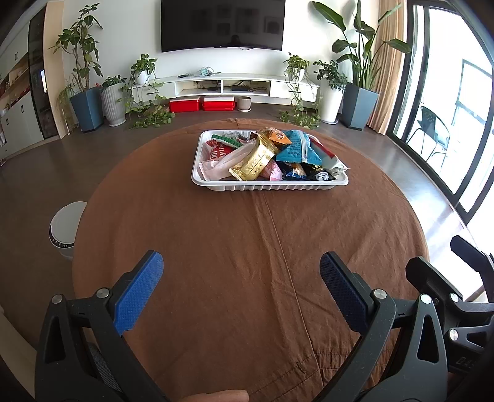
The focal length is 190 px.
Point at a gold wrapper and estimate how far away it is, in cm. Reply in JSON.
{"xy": [265, 150], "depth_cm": 30.1}
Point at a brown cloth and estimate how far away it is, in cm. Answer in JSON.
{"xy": [240, 310], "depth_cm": 17.7}
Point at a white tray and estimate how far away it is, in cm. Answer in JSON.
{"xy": [201, 154], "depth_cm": 35.0}
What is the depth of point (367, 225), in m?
0.264
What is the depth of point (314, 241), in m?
0.244
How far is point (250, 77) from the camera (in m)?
1.644
